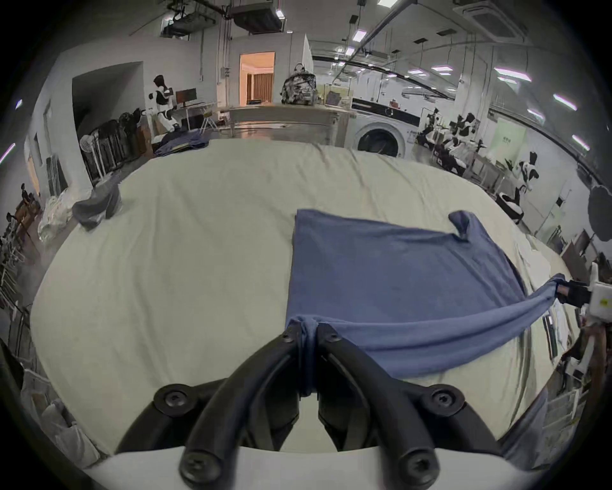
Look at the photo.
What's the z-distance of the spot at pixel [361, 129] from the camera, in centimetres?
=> 116.4 centimetres.
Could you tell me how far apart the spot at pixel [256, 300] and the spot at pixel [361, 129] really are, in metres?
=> 1.421 metres.
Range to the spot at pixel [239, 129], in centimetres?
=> 115.9 centimetres.
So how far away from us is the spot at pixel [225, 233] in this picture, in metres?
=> 0.316 metres.
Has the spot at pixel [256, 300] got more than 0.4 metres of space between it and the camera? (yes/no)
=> No.
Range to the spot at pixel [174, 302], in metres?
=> 0.210 metres.
